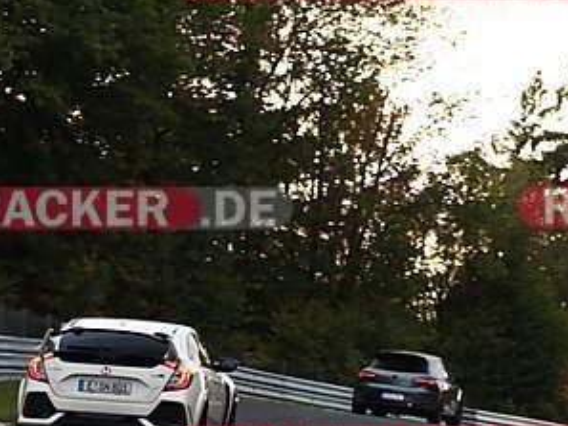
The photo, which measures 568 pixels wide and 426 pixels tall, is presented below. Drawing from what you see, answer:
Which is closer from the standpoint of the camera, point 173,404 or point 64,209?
point 173,404

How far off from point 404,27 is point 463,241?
31.0 feet

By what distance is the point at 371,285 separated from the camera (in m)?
76.7

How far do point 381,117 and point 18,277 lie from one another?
1893 centimetres

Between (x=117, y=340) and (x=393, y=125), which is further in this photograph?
(x=393, y=125)

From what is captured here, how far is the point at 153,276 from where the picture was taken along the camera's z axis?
6579 centimetres

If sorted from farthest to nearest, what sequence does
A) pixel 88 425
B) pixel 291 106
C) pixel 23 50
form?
pixel 291 106, pixel 23 50, pixel 88 425

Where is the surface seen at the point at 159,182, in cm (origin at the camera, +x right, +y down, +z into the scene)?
(-399, -98, 6980)

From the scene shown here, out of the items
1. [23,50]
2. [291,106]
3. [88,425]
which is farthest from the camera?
[291,106]

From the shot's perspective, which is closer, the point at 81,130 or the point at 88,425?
the point at 88,425

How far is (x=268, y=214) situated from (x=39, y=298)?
52.5 feet

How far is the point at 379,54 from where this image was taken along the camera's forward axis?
73.4m

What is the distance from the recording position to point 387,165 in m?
75.8

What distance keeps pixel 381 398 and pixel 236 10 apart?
104 feet

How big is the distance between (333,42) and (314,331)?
32.0 ft

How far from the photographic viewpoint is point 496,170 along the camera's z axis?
258 ft

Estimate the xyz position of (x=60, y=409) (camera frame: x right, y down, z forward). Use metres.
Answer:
(-1.95, 1.72, 18.94)

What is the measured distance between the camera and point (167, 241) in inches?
2654

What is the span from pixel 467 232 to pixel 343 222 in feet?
16.5

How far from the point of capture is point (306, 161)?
74.5m

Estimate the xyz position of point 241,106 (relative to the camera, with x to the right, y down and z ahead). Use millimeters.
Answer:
(-1376, -3521, 71250)

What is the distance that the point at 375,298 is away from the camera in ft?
254

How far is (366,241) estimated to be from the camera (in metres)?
76.7
